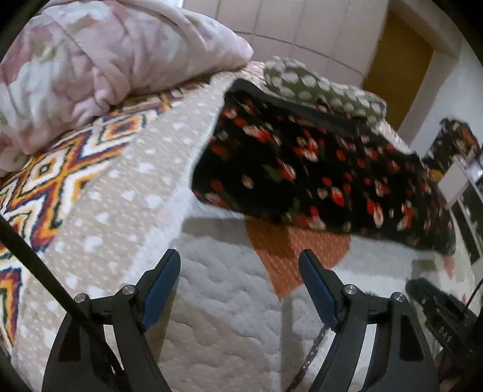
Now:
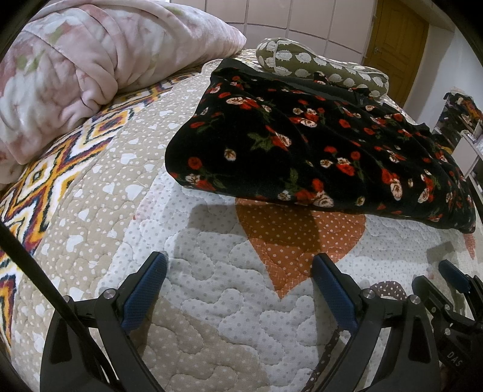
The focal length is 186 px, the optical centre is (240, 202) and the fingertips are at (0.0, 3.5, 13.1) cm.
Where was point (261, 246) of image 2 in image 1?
[265, 257]
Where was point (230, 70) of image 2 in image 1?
[243, 93]
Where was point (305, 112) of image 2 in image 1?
[308, 143]
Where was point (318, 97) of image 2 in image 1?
[319, 128]
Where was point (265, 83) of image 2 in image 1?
[274, 109]
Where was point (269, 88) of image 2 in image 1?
[277, 116]
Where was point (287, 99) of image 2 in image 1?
[293, 129]
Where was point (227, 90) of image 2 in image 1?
[243, 117]
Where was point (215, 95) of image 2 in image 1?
[233, 120]
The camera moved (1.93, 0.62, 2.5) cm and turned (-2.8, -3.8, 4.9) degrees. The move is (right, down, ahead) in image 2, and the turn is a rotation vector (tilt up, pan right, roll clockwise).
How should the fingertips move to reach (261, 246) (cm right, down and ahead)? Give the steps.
In image 1: (265, 257)
Lens distortion: small
Corrected for the turn = (265, 257) rotated by (2.8, 3.8, -4.9) degrees = (282, 245)
Shift in x = 282 - 261 = 21 px
Pixels from centre = 282 - 240 = 42 px
Depth = (focal length × move right - pixels from centre × move ahead) / shift = (186 × 1.93 - 42 × 2.5) / 21 = (358.98 - 105) / 21 = 253.98 / 21 = 12.1 cm
Right of the camera = (x - centre x) × depth / focal length = (261 - 240) × 12.1 / 186 = 1.4 cm
Down from the camera = (y - centre y) × depth / focal length = (246 - 202) × 12.1 / 186 = 2.9 cm
From the fingertips = (right, down, depth) - fingertips = (1.4, 2.9, 12.1) - (0.0, 3.5, 13.1) = (1.4, -0.6, -1.0) cm
Between the fingers? yes
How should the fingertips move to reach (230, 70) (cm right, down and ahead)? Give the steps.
In image 1: (243, 93)
Lens distortion: large, but it has little effect on this depth
Corrected for the turn = (243, 93) rotated by (2.8, 3.8, -4.9) degrees = (246, 80)
Shift in x = 246 - 230 = 16 px
Pixels from centre = 246 - 240 = 6 px
Depth = (focal length × move right - pixels from centre × move ahead) / shift = (186 × 1.93 - 6 × 2.5) / 16 = (358.98 - 15) / 16 = 343.98 / 16 = 21.5 cm
Right of the camera ≈ -1.4 cm
Down from the camera ≈ -18.7 cm
From the fingertips = (right, down, depth) - fingertips = (-1.4, -18.7, 21.5) - (0.0, 3.5, 13.1) = (-1.4, -22.2, 8.4) cm
Between the fingers? no
